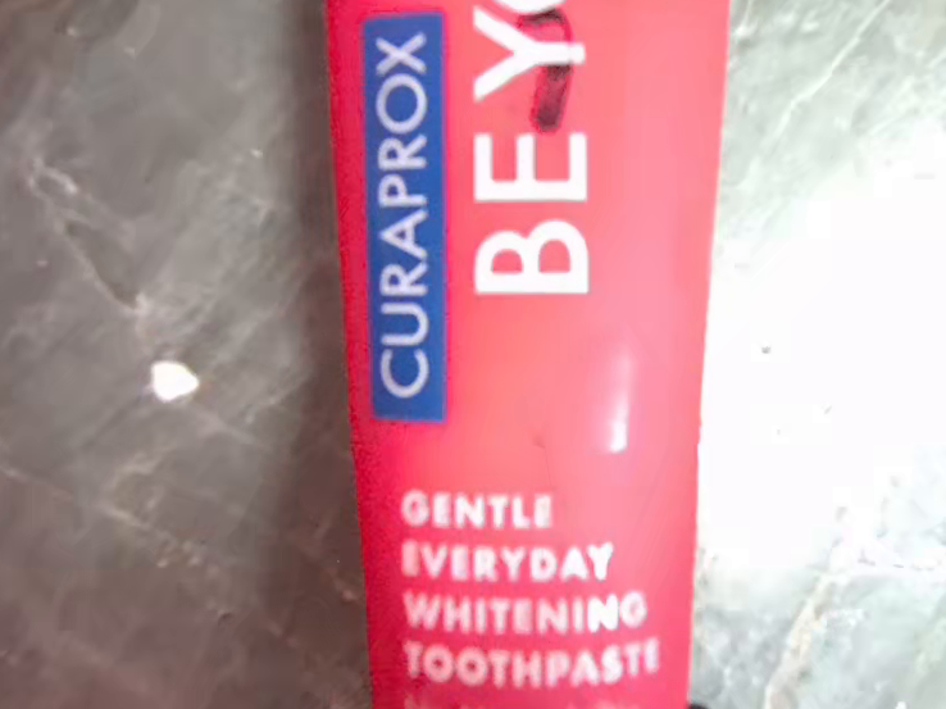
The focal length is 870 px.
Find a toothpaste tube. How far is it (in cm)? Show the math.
Position in the image: (518, 299)
Endpoints: (350, 398), (699, 398)
Size in pixels = 699 - 350 = 349 px
Physical size: about 3.1 cm
Distance from the camera = focal length * physical size / size in pixels = 870 * 3.1 / 349 = 7.7 cm
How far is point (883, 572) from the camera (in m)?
0.101
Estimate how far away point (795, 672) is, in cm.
10.2
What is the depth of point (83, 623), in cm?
9.3
